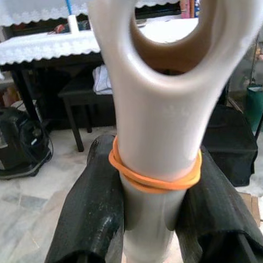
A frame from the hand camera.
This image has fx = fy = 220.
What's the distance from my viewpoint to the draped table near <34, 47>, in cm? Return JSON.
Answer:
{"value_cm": 122.1}
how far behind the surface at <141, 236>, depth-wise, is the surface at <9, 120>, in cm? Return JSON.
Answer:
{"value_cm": 111.6}
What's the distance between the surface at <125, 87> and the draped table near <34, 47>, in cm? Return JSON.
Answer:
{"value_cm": 135.0}
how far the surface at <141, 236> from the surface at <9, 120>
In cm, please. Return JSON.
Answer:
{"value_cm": 129.8}
